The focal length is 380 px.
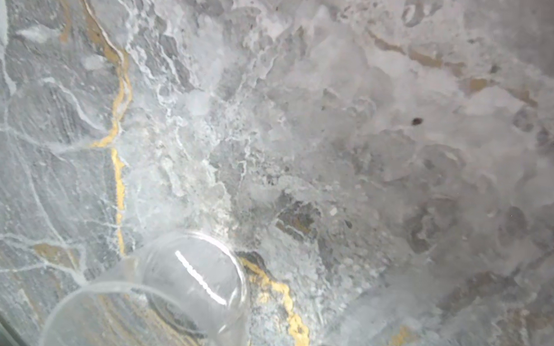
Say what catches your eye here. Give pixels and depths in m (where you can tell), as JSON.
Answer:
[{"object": "grey marbled tabletop", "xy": [488, 61], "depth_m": 0.105}, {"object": "clear tapered plastic beaker", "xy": [187, 293]}]

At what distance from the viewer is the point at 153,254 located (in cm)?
13.3

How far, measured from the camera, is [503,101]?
10.7cm

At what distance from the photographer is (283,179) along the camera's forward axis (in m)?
0.120

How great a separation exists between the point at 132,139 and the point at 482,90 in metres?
0.107

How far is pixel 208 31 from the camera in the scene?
112mm

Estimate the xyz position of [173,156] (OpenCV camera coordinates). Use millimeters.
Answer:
(-35, -5, 123)

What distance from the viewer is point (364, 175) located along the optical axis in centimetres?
11.7

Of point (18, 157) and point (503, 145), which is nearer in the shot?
point (503, 145)

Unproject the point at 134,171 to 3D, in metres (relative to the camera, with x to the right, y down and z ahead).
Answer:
(-0.050, -0.001, 0.126)

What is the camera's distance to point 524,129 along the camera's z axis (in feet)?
0.356

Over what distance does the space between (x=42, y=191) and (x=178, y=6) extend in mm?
82

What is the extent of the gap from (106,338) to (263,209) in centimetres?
8.3

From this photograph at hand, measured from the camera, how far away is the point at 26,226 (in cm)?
13.8

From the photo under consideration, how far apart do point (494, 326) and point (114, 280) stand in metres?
0.129

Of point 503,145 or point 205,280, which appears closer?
point 503,145

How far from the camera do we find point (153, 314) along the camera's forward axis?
0.140 m
